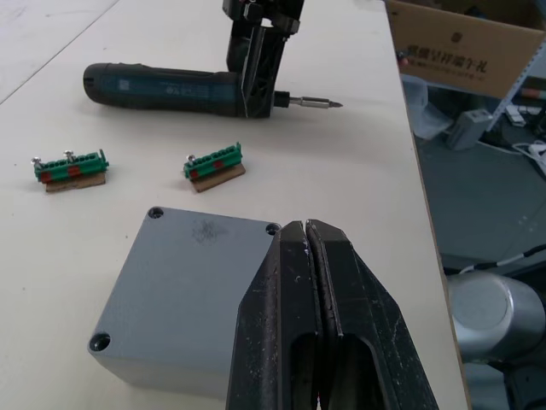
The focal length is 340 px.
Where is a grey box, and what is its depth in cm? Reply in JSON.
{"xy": [164, 333], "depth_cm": 13.6}
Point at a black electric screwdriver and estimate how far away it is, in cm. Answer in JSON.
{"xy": [128, 85], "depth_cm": 28.6}
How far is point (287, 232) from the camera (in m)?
0.083
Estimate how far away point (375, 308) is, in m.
0.062
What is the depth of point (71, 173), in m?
0.247
